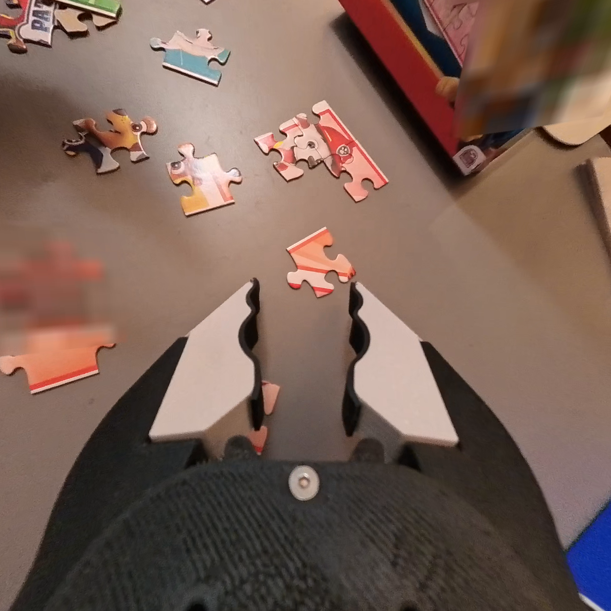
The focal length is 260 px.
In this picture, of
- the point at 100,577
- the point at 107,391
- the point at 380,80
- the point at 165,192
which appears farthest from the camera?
the point at 380,80

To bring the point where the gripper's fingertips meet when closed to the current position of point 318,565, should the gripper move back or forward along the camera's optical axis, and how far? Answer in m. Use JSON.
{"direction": "back", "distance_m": 0.112}

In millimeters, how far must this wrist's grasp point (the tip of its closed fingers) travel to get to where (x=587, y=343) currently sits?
223

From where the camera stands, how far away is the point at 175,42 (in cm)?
18.3

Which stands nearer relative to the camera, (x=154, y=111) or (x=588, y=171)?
(x=154, y=111)

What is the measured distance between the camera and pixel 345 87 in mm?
202

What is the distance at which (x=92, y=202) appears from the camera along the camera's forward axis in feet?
0.513

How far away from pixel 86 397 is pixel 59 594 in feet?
0.422

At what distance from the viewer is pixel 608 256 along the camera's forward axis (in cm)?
21.4

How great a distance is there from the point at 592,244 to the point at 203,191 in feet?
1.017

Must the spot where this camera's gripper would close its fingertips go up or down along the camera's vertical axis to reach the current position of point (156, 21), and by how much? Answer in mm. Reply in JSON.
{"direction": "up", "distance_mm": 190}

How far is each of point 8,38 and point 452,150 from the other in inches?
11.96

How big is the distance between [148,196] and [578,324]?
323 millimetres

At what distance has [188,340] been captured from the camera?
0.090m

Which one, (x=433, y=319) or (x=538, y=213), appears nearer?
(x=433, y=319)

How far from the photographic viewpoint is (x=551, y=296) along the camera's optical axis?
0.650ft

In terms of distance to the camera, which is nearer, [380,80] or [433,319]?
[433,319]

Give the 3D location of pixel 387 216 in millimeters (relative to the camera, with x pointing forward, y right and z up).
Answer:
(188, 60, 66)

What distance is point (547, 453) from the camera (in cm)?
17.4

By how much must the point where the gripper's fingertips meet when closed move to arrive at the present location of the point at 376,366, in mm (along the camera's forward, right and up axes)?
(-72, 22, -34)

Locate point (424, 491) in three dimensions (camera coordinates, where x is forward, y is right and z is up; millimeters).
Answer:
(49, 23, -35)

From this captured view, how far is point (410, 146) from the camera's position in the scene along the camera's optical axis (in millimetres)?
202

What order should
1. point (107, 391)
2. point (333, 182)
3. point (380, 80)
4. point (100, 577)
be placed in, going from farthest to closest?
point (380, 80) → point (333, 182) → point (107, 391) → point (100, 577)

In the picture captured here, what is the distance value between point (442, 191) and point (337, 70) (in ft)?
0.417

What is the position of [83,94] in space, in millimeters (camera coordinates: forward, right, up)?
(167, -144, 137)

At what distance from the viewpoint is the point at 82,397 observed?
13.8 centimetres

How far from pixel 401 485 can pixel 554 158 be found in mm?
311
